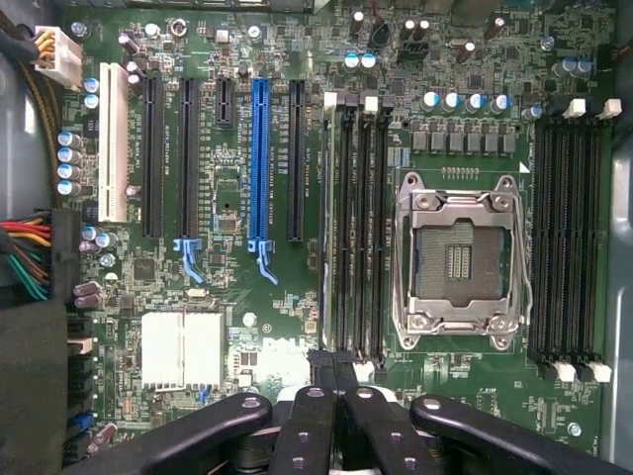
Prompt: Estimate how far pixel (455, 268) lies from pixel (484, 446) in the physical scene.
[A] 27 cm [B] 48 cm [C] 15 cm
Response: [C] 15 cm

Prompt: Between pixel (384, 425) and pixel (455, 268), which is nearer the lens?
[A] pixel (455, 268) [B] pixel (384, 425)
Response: [B] pixel (384, 425)

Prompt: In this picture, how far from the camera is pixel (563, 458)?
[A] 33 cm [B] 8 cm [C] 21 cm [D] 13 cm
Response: [B] 8 cm

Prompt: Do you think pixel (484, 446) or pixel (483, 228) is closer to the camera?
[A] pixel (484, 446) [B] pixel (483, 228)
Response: [A] pixel (484, 446)

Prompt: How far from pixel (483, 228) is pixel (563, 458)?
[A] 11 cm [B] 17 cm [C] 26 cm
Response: [B] 17 cm

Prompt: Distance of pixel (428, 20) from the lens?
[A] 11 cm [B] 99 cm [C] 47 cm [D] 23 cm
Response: [D] 23 cm

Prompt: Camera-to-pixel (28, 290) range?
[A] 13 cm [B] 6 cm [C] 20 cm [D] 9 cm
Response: [C] 20 cm

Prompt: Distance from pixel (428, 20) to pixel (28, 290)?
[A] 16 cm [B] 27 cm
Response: [B] 27 cm

